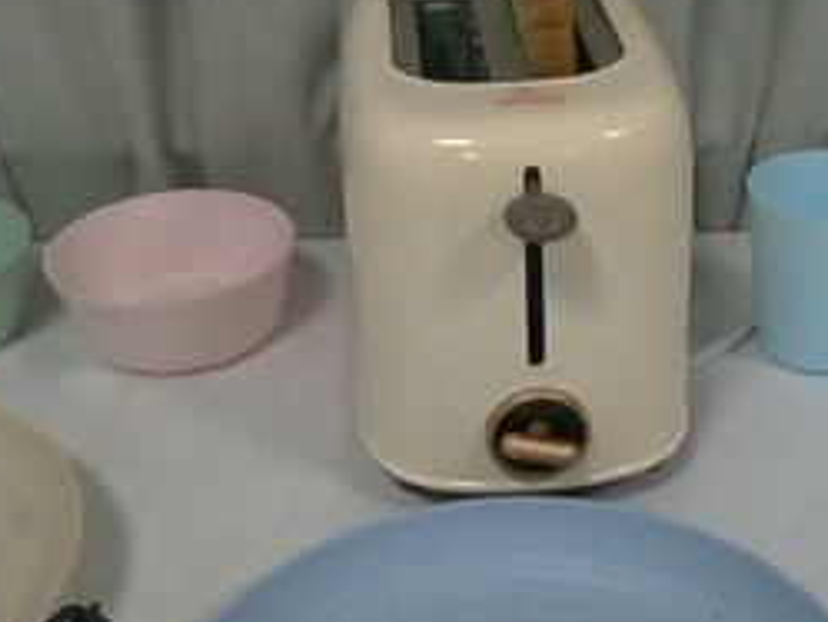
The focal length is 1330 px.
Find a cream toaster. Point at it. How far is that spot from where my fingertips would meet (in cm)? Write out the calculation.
Where the fingertips would meet: at (591, 613), depth ≈ 10.0 cm
Cream toaster: at (520, 201), depth ≈ 44.2 cm
Forward = object depth - fingertip depth = 44.2 - 10.0 = 34.2 cm
Right of the fingertips ≈ 0.3 cm
Down from the fingertips ≈ -6.1 cm
Straight-line distance = sqrt(forward^2 + right^2 + down^2) = sqrt(34.2^2 + 0.3^2 + (-6.1)^2) = 34.7 cm
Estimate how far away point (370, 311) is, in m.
0.492
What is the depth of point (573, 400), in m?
0.490
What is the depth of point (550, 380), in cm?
48.6
